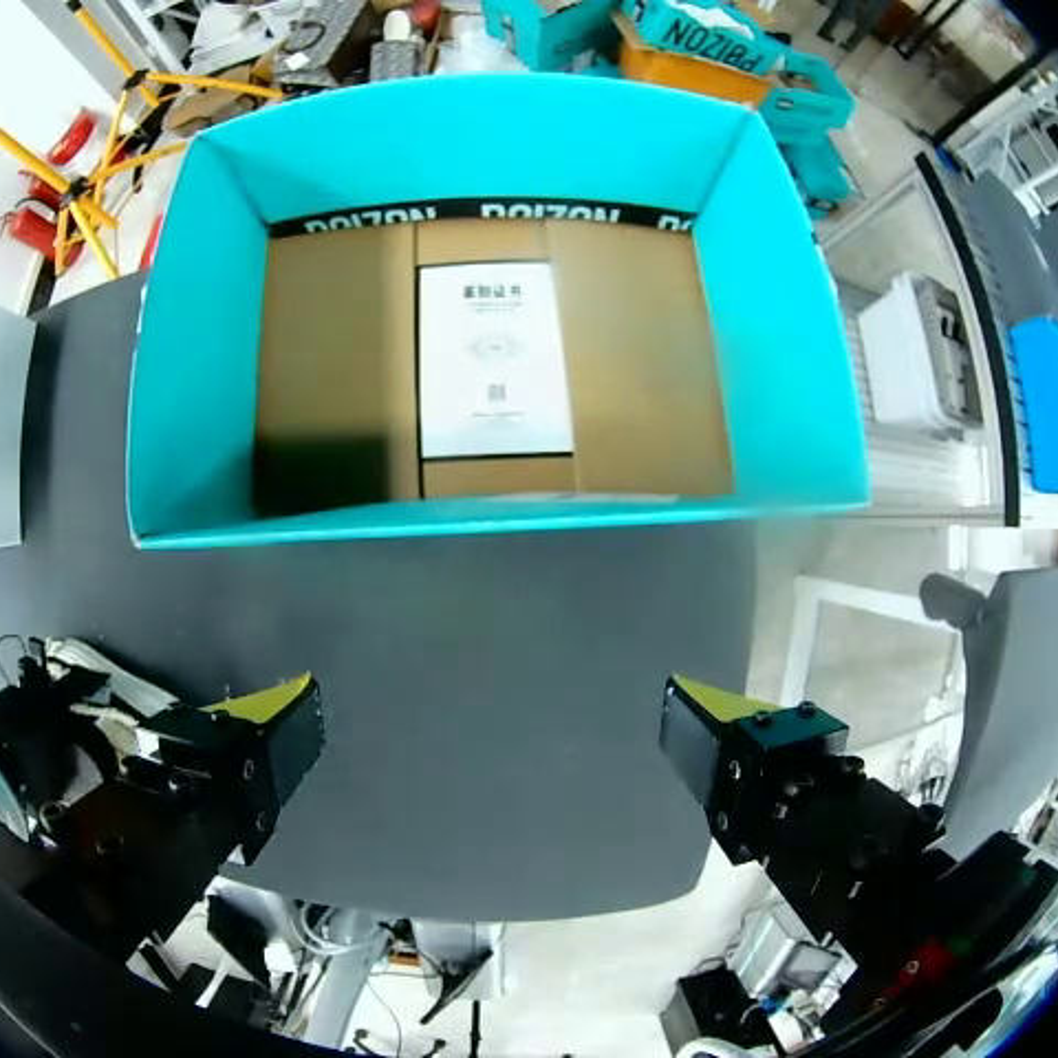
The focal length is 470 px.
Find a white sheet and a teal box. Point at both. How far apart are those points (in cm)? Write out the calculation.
White sheet: pixel (497, 364), depth ≈ 34.6 cm
Teal box: pixel (184, 378), depth ≈ 23.7 cm
Offset across the image ≈ 20.0 cm
Depth offset = 34.6 − 23.7 = 10.9 cm
Distance = √(offset across the image² + depth offset²) = √(20.0² + 10.9²) = 22.8 cm
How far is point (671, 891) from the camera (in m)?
0.358
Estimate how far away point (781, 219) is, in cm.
21.4
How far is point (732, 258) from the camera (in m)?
0.286
